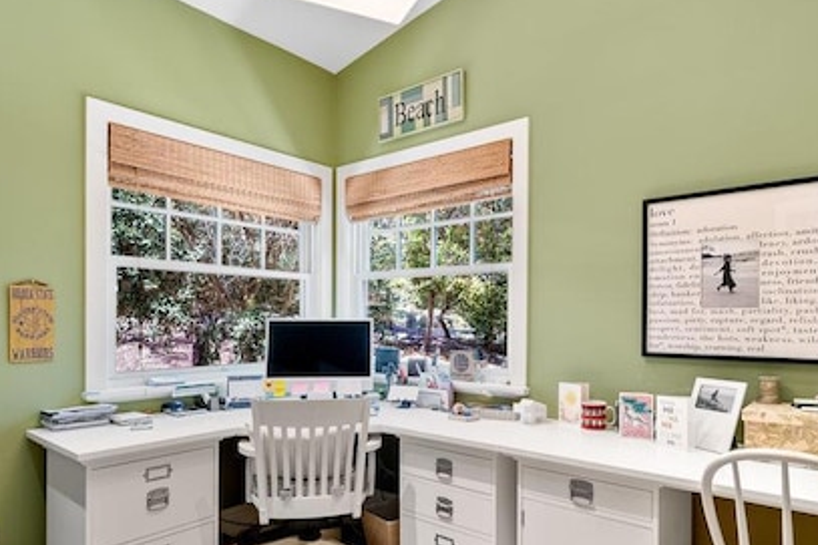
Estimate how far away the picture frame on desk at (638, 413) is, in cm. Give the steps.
Opposite edges: (636, 392), (636, 438)
Real span ~ 17.7 cm
Span in pixels = 438 - 392 = 46 px
Focal length ~ 580 px
Distance = focal length * real span / span in pixels = 580 * 17.7 / 46 = 223.2 cm
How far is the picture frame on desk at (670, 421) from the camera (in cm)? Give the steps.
Opposite edges: (672, 395), (671, 446)
Real span ~ 18.0 cm
Span in pixels = sqrt((672 - 671)**2 + (446 - 395)**2) = 51 px
Distance = focal length * real span / span in pixels = 580 * 18.0 / 51 = 204.7 cm
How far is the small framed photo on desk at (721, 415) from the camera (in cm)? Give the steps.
Opposite edges: (717, 378), (717, 453)
Real span ~ 26.2 cm
Span in pixels = 453 - 378 = 75 px
Distance = focal length * real span / span in pixels = 580 * 26.2 / 75 = 202.6 cm
